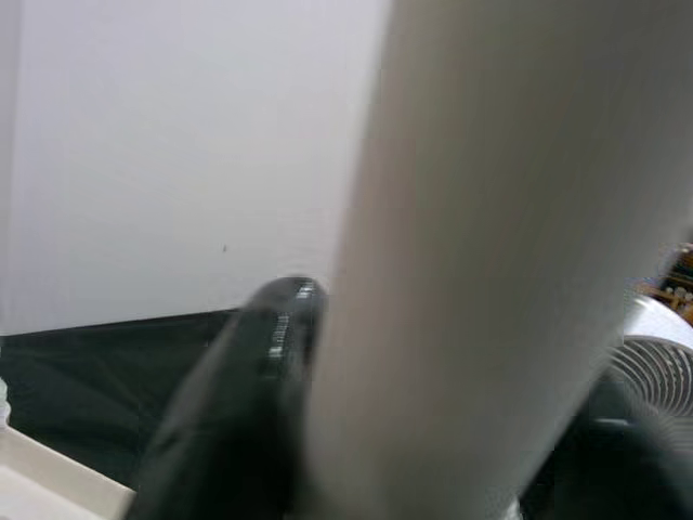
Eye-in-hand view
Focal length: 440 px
Would you say point 428,248 is behind point 253,239, depth-wise, from the camera's view? Yes or no?
no
From where this photo was taken, how far away is point 478,126? Measure in centimetres. Answer in a sentence.
The camera is separated from point 478,126 by 5.5 centimetres.
How far away from the viewer does point 443,130 sit? Measure in centimetres. Answer in a sentence.
The distance between the lens and point 443,130 is 5.7 centimetres.
quick q: point 434,237 under 10 centimetres from the cam? Yes or no?
yes
How far away from the viewer does point 432,91 sit? Measure in centimetres. Answer in a sentence.
Along the camera's viewing axis, point 432,91 is 5.7 centimetres out.
How far off is point 35,485 from whoever took this picture? Measure in centimetres. Answer in a sentence.
Point 35,485 appears at a camera distance of 35.5 centimetres.
What's the distance between point 443,130 and point 434,237? Measure in centimetres. Answer in a sentence.
In the real scene, point 443,130 and point 434,237 are separated by 1.4 centimetres, point to point.
What is the direct line distance between point 478,126 and point 432,91? Measure in centimetres. Answer in a sentence.
The distance separating point 478,126 and point 432,91 is roughly 0.8 centimetres.
